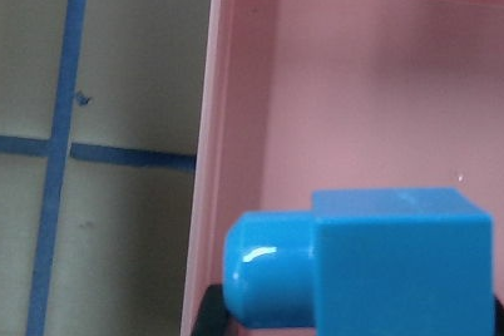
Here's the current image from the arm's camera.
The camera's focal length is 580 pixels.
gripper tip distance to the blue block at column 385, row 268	4.0 centimetres.
